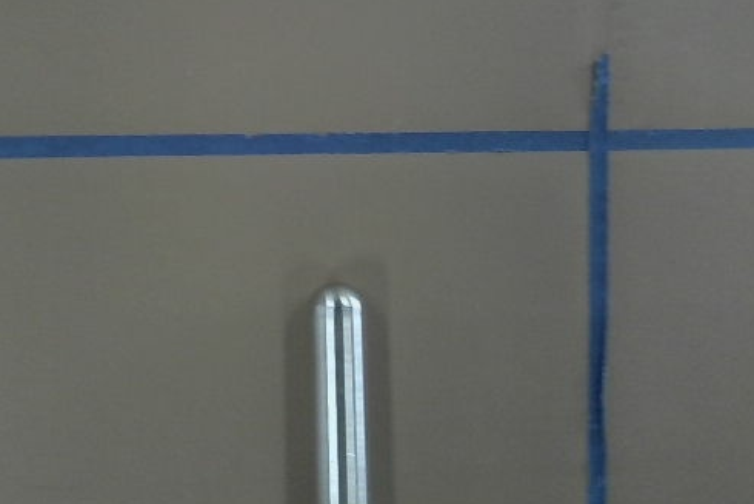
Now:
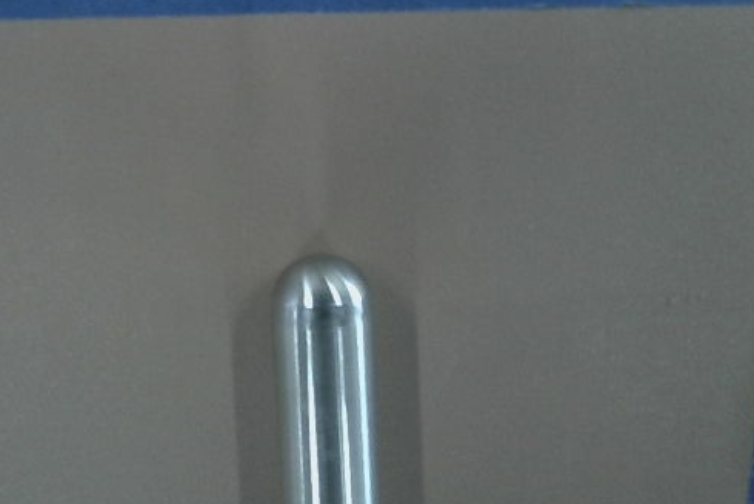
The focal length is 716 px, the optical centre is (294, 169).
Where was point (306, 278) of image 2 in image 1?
[328, 296]
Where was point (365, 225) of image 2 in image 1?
[360, 268]
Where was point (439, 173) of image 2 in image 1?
[400, 239]
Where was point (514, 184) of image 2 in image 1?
[442, 246]
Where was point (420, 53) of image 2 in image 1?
[389, 174]
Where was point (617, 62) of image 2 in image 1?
[495, 181]
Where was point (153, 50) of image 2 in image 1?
[249, 171]
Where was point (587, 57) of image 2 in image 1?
[478, 178]
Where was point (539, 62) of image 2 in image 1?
[453, 180]
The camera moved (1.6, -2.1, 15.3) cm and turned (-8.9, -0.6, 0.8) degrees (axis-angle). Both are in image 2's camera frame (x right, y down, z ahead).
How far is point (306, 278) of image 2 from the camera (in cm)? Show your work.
Match in image 1: (328, 296)
Lens distortion: small
Without the rotation = (328, 296) rotated by (8.9, 0.6, -0.8) degrees = (336, 183)
Parallax in y = 183 - 278 = -95 px
Pixels from centre = 183 - 169 = 14 px
Depth = (focal length * move down - pixels from centre * move ahead) / parallax = (716 * (-2.1) - 14 * 15.3) / (-95) = (-1503.6 - 214.2) / (-95) = -1717.8 / (-95) = 18.1 cm
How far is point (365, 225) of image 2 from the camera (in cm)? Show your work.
Match in image 1: (360, 268)
Lens distortion: small
Without the rotation = (360, 268) rotated by (8.9, 0.6, -0.8) degrees = (368, 155)
Parallax in y = 155 - 225 = -70 px
Pixels from centre = 155 - 169 = -14 px
Depth = (focal length * move down - pixels from centre * move ahead) / parallax = (716 * (-2.1) - (-14) * 15.3) / (-70) = (-1503.6 - (-214.2)) / (-70) = -1289.4 / (-70) = 18.4 cm
